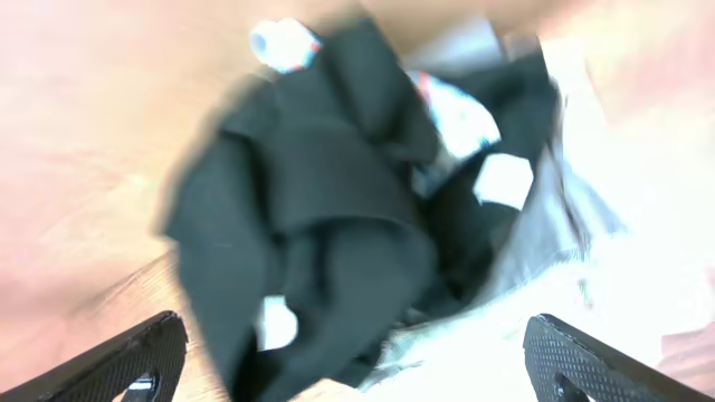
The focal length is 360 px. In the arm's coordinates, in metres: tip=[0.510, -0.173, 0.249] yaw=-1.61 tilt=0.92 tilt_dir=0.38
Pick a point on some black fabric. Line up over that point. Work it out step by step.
Black fabric: pixel (359, 241)
Going straight down, the gripper lands at: (496, 342)
Offset right in the image: about -0.044 m
Offset up in the image: about 0.051 m
Image right, in the arm's axes = (cos(yaw), sin(yaw)) = (cos(-1.61), sin(-1.61)) = (-0.039, -0.999)
Image up, in the arm's axes = (-sin(yaw), cos(yaw)) = (0.999, -0.039)
Move = offset right * image right + offset up * image up = -0.044 * (-0.039, -0.999) + 0.051 * (0.999, -0.039) = (0.053, 0.042) m
New position = tip + move = (0.510, -0.173) + (0.053, 0.042) = (0.563, -0.131) m
Length of the move = sqrt(0.053^2 + 0.042^2) = 0.068 m
Already lined up (within 0.02 m)? 0.068 >= 0.02, so no
